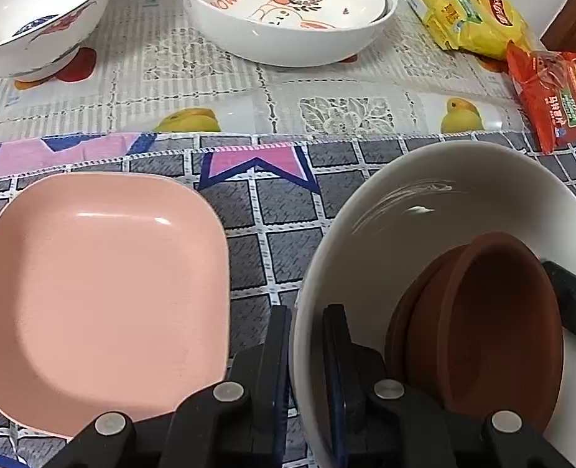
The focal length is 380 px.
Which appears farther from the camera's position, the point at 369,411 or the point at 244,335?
the point at 244,335

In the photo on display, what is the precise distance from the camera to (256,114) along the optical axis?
271mm

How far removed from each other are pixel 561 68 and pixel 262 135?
1.084ft

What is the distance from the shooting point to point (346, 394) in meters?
0.077

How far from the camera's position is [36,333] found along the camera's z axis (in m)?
0.176

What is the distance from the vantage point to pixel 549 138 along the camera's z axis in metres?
0.305

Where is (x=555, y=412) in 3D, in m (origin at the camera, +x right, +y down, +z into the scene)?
(0.101, 0.070, 0.108)

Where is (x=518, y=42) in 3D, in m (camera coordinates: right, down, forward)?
(0.280, -0.232, 0.362)

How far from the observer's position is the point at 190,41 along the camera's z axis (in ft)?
1.008

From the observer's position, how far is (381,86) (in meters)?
0.313

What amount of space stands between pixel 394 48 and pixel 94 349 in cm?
37.1

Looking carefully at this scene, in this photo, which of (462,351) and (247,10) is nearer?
(462,351)

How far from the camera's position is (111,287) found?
0.197 meters

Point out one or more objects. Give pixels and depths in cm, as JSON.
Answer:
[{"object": "brown dish", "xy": [486, 329], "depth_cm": 11.8}, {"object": "pink square plate", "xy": [94, 292], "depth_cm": 19.4}, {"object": "yellow chip bag", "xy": [474, 20], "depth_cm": 33.2}, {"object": "blue-and-white bowl", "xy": [26, 4], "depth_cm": 26.3}]

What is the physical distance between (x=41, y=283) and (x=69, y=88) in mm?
172

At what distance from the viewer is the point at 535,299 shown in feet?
0.365

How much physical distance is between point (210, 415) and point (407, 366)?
5.3 centimetres
